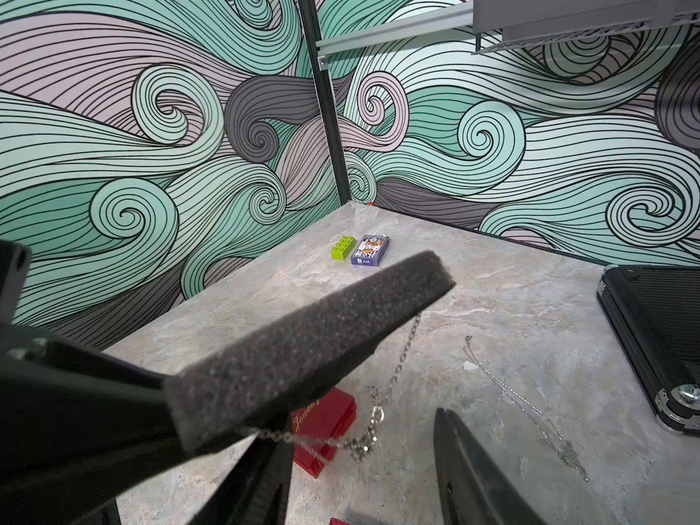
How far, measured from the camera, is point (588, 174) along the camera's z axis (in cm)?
49.6

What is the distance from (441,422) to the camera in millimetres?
90

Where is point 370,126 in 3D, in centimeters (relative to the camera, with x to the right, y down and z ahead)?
(5.7, -33.8, 78.0)

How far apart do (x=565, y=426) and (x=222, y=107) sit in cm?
80.7

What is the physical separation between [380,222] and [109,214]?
57.6 cm

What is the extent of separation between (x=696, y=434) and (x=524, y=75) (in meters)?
0.513

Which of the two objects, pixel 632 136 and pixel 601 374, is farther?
pixel 632 136

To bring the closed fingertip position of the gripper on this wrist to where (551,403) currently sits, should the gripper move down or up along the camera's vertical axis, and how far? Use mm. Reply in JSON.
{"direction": "down", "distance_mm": 108}

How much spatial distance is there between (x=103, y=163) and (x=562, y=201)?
0.857 m

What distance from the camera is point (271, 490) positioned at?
0.226 feet

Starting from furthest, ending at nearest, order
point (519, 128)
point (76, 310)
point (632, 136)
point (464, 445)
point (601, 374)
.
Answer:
1. point (76, 310)
2. point (519, 128)
3. point (632, 136)
4. point (601, 374)
5. point (464, 445)

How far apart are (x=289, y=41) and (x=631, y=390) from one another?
91.5 centimetres

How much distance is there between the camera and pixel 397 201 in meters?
0.821

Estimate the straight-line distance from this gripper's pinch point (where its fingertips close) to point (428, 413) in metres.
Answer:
0.311

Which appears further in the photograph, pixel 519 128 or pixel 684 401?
pixel 519 128

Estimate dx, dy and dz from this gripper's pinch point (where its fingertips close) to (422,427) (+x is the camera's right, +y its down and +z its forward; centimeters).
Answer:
(8.4, 13.4, 25.7)

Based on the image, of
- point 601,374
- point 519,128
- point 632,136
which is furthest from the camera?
point 519,128

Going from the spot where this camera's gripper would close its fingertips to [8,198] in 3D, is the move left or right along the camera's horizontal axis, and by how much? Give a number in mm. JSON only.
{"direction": "left", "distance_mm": 549}

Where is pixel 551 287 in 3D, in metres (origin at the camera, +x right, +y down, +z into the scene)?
(0.341, 0.040, 0.492)

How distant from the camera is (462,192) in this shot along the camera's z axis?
2.219 ft

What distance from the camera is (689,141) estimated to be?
39.9 cm

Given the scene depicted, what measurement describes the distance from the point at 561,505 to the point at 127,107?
2.732 ft

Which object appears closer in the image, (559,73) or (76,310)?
(559,73)

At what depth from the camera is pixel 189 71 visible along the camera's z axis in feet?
2.008

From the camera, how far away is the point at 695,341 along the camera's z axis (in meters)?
0.309

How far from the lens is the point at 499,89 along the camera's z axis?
0.535 m

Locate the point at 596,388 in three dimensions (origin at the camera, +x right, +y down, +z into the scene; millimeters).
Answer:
(300, 143, 351)
